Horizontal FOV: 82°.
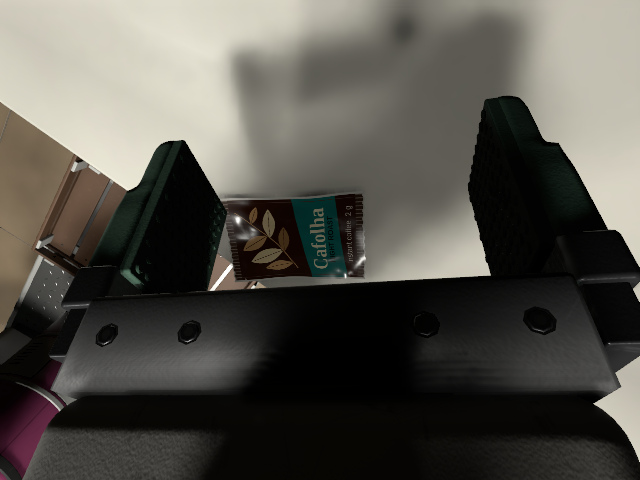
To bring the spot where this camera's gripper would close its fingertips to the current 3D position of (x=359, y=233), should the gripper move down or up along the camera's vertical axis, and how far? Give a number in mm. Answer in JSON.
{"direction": "down", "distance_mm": 23}

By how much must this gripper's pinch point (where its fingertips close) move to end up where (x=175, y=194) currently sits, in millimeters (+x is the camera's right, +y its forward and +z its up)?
(-49, -15, -12)

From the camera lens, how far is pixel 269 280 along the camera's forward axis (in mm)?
223

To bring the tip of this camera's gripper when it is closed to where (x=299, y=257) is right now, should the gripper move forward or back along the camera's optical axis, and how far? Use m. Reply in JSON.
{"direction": "forward", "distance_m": 0.081}

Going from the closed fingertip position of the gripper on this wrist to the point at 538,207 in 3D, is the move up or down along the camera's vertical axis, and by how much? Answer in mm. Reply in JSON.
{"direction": "down", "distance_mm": 19}

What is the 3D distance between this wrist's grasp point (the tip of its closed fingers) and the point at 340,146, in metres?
0.061

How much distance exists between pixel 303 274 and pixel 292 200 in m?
0.046

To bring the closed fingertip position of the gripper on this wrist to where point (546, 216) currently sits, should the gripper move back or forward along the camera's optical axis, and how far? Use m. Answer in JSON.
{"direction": "back", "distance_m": 0.050}

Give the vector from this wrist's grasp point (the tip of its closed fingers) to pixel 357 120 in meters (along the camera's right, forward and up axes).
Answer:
(0.014, 0.051, 0.032)

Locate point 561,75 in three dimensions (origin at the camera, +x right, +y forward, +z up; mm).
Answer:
(107, 163, 73)

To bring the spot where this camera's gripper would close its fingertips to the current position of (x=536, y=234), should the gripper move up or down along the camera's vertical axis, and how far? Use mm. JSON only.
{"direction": "down", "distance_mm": 25}

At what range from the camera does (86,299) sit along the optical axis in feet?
0.282

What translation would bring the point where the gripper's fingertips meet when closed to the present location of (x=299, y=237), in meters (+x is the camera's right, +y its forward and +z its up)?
(-0.016, 0.076, -0.025)

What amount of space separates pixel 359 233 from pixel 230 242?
7.4 cm

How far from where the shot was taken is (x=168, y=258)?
107mm

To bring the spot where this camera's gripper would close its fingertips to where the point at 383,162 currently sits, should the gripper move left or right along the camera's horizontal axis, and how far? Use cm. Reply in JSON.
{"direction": "right", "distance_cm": 2.8}

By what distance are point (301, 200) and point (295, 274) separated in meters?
0.047

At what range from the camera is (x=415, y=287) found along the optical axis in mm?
66

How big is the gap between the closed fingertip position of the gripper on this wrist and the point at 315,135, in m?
0.062

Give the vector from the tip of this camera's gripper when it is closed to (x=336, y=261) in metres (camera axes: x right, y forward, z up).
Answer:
(0.005, 0.080, -0.038)
